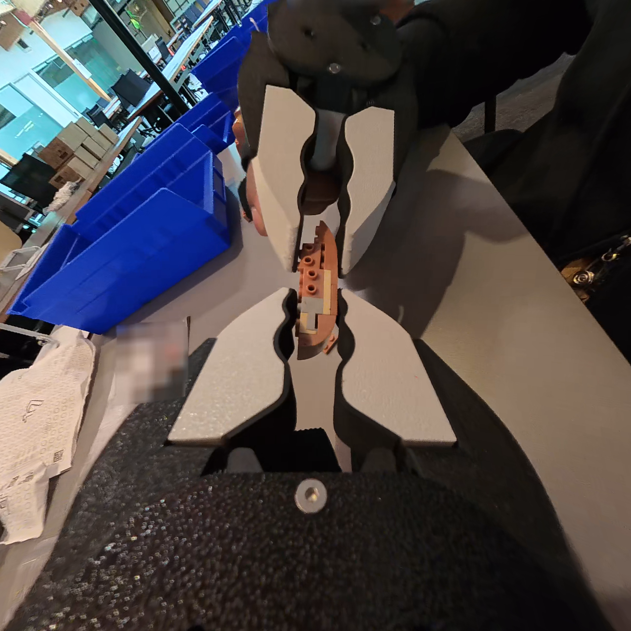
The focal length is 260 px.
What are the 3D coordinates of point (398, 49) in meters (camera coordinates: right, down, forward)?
(0.045, -0.144, 0.143)

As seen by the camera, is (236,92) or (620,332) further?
(236,92)

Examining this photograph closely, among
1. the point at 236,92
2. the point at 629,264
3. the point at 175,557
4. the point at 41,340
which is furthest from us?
the point at 236,92

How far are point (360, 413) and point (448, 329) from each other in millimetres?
129

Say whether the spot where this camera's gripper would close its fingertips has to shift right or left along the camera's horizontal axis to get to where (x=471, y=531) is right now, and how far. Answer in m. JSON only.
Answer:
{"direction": "right", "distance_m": 0.027}

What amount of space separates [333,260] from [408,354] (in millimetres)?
62

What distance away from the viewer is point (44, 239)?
1.701 m

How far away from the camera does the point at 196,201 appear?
1.564 feet

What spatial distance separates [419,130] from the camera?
11.12 inches

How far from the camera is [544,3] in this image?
213mm

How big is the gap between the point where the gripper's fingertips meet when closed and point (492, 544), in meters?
0.114

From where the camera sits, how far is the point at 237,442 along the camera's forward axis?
2.46 inches

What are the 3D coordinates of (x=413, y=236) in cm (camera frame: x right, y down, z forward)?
(8.2, -6.6, 22.1)

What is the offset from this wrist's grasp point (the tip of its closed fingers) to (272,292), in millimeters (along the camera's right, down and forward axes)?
(-44, -13, 130)

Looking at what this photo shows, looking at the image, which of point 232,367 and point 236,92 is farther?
point 236,92

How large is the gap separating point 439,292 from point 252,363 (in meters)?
0.153

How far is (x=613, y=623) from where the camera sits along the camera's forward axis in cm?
9.6

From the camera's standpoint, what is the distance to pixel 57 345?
47.0cm

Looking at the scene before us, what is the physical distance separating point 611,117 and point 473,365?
0.140 m

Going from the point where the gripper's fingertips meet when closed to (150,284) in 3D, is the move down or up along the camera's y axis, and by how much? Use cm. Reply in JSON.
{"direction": "up", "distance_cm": 3.1}

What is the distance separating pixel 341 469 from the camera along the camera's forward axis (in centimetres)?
16.3

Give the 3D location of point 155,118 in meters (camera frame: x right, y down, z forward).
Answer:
(-2.103, -2.586, 3.475)

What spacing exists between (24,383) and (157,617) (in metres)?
0.527

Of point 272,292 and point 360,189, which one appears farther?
point 272,292

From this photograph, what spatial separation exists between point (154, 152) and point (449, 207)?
0.451 metres

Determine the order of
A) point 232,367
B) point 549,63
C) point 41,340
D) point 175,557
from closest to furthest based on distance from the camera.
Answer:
point 175,557 < point 232,367 < point 549,63 < point 41,340

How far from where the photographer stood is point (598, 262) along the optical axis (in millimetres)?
155
